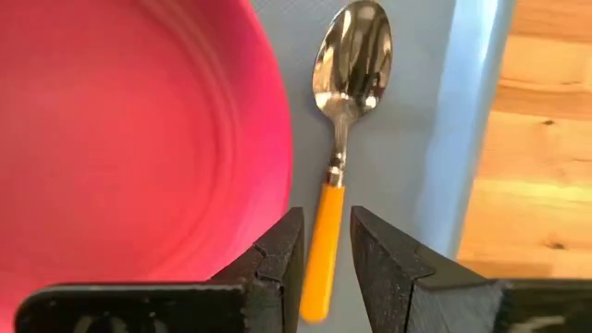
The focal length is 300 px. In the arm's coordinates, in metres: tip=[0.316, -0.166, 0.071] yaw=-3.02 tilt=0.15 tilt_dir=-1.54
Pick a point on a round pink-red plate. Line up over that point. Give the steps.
Round pink-red plate: at (130, 139)
Spot straight below the gripper: (316, 170)
Gap right in the image ≈ -0.103 m
Gap up in the image ≈ 0.022 m
Image right, in the arm's axes = (cos(yaw), sin(yaw)) = (cos(-3.02), sin(-3.02)) = (-0.993, -0.121)
Image up, in the arm's axes = (-sin(yaw), cos(yaw)) = (0.121, -0.993)
Move = gap right × image right + gap up × image up = -0.103 × (-0.993, -0.121) + 0.022 × (0.121, -0.993) = (0.105, -0.009) m
New position = tip + move = (0.316, -0.166) + (0.105, -0.009) = (0.421, -0.175) m
Length of the move = √(0.105² + (-0.009)²) = 0.105 m
Already lined up (within 0.02 m)? 0.105 ≥ 0.02, so no
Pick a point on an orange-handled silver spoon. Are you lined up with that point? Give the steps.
Orange-handled silver spoon: at (341, 149)
Spot straight below the gripper: (316, 170)
Gap right in the image ≈ 0.014 m
Gap up in the image ≈ 0.014 m
Image right, in the arm's axes = (cos(yaw), sin(yaw)) = (cos(-3.02), sin(-3.02)) = (-0.993, -0.121)
Image up, in the arm's axes = (-sin(yaw), cos(yaw)) = (0.121, -0.993)
Move = gap right × image right + gap up × image up = 0.014 × (-0.993, -0.121) + 0.014 × (0.121, -0.993) = (-0.012, -0.016) m
New position = tip + move = (0.316, -0.166) + (-0.012, -0.016) = (0.304, -0.182) m
Length of the move = √((-0.012)² + (-0.016)²) = 0.02000 m
Lined up (within 0.02 m)? 0.02000 ≥ 0.02, so no
